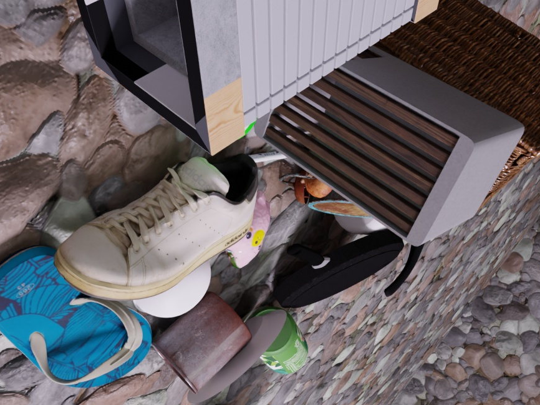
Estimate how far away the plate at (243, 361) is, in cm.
83.2
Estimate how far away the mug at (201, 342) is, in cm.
77.3
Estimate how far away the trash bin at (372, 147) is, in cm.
59.5
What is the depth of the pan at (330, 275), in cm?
86.4
